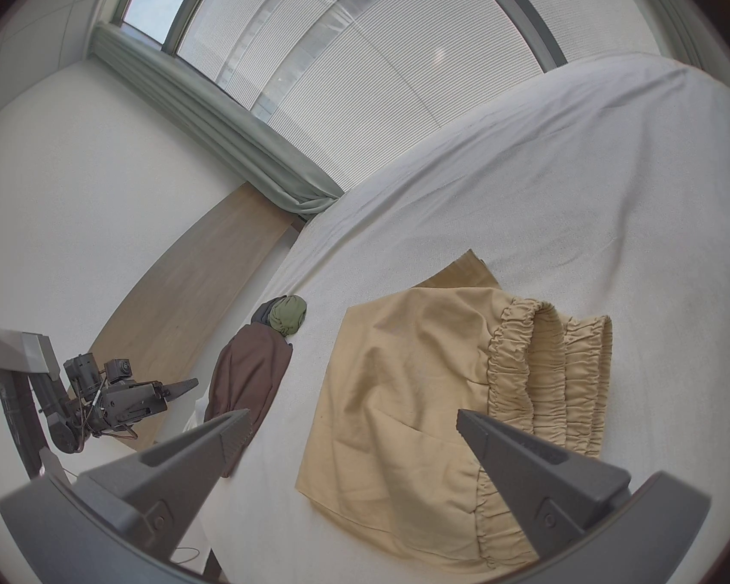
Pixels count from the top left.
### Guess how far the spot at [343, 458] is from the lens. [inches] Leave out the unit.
5.7

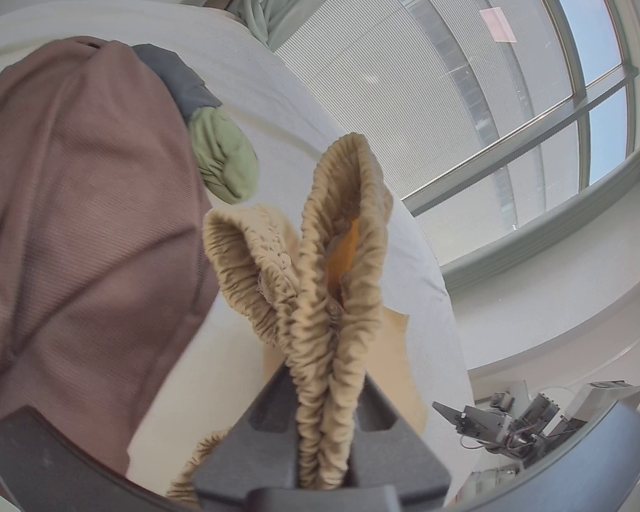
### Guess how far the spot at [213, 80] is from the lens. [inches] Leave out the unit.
11.3

